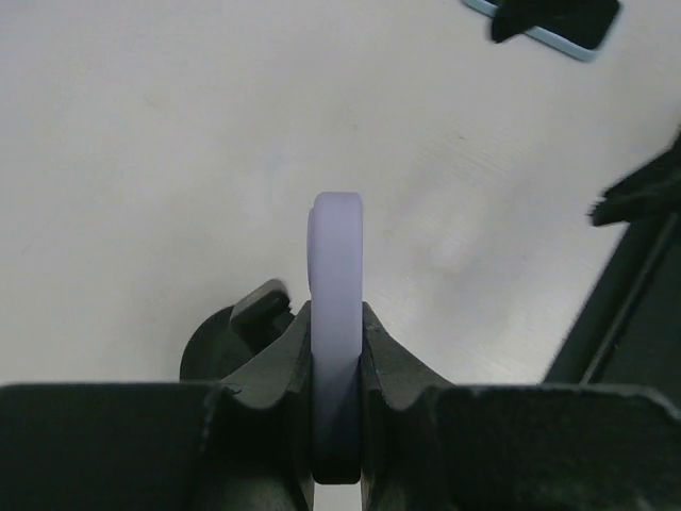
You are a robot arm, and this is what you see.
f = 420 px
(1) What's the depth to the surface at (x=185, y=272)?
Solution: 36.6 centimetres.
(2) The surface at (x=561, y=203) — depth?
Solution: 37.7 centimetres.
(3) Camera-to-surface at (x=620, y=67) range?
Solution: 40.7 centimetres.
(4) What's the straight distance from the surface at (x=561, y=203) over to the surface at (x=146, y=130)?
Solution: 39.3 centimetres.
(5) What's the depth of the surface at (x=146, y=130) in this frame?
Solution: 39.5 centimetres.
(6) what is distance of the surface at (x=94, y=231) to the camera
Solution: 37.4 centimetres.
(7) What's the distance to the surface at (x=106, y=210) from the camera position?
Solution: 37.9 centimetres.
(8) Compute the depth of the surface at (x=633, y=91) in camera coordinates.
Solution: 40.2 centimetres.
